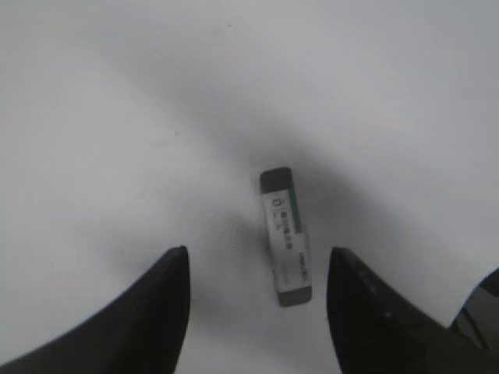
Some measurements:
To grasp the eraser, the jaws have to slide right.
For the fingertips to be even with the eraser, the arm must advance 54 mm.
